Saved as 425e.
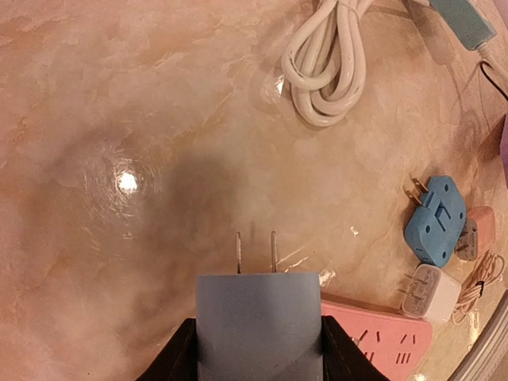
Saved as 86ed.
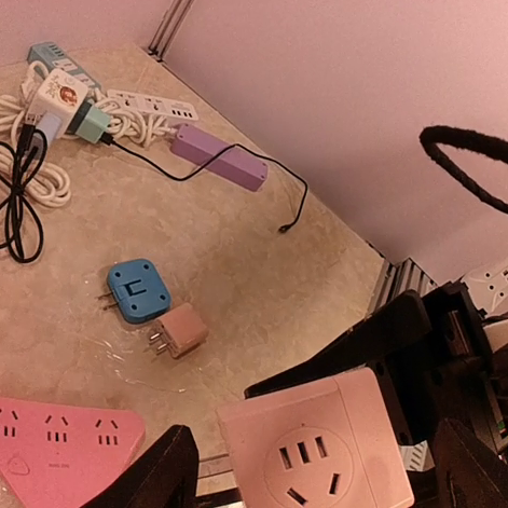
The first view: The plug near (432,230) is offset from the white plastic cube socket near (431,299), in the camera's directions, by 0.00m to the right, 0.05m up and 0.01m forward.
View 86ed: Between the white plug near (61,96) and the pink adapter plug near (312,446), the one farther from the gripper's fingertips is the white plug.
